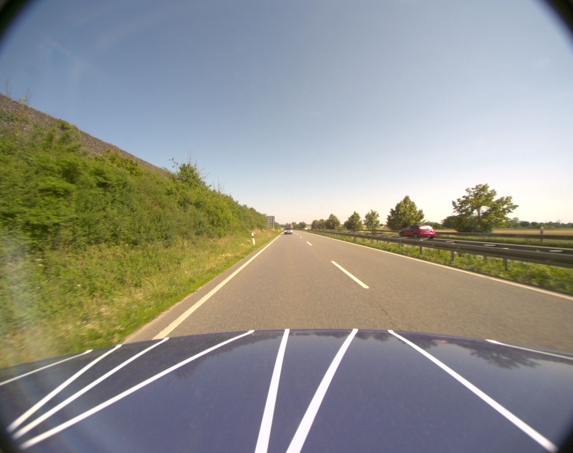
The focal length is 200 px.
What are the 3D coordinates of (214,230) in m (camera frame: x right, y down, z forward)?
(-6.08, 0.15, 16.61)

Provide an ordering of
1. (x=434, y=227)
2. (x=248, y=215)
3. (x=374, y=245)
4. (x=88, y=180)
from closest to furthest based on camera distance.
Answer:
(x=88, y=180) → (x=374, y=245) → (x=434, y=227) → (x=248, y=215)

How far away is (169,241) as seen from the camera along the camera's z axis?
10389mm

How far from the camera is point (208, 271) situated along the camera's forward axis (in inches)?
285

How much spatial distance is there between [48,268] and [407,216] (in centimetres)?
4370

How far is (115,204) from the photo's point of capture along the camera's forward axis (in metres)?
8.39

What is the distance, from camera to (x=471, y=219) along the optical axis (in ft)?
74.3

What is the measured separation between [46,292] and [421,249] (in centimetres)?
1366

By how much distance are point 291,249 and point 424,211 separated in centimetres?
3339

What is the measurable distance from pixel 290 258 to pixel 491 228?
83.0ft

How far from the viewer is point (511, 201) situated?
21105mm

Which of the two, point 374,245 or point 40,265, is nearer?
point 40,265

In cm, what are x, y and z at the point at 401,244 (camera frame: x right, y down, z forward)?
(652, 88, 1154)

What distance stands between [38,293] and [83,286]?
3.07 ft

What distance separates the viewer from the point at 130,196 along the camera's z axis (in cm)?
921

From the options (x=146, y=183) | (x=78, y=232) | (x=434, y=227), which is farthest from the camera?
(x=434, y=227)

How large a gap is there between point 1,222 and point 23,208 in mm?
583

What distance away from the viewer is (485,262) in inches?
305

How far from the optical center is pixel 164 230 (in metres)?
10.4

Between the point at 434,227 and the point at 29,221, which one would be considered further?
the point at 434,227

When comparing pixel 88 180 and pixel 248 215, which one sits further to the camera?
pixel 248 215

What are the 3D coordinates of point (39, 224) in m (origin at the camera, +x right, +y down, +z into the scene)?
(-6.24, -0.10, 5.06)

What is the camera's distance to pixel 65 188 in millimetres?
5930
